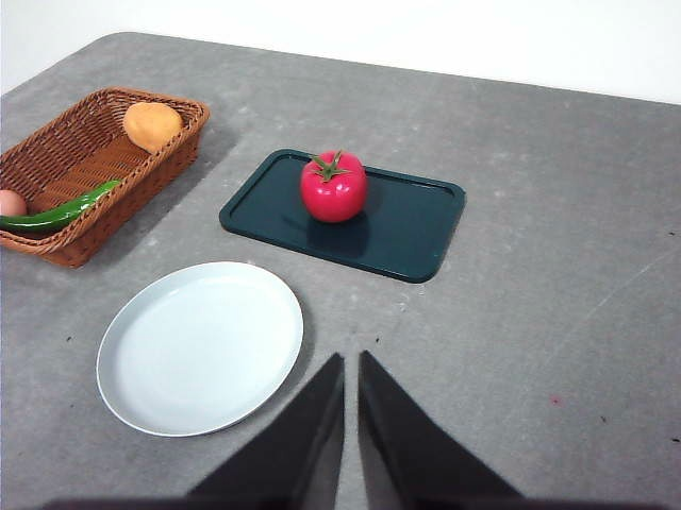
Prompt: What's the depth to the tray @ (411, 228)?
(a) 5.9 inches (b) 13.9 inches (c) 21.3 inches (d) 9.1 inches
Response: (c)

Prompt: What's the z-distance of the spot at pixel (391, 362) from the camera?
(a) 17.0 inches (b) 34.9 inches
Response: (a)

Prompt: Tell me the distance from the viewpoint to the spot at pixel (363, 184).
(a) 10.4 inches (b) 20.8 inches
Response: (b)

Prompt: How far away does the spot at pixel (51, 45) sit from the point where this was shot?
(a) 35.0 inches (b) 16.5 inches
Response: (a)

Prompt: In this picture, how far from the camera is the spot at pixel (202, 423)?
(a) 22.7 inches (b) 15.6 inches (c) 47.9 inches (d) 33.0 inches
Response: (b)

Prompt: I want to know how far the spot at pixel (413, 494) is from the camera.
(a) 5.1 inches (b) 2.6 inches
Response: (b)

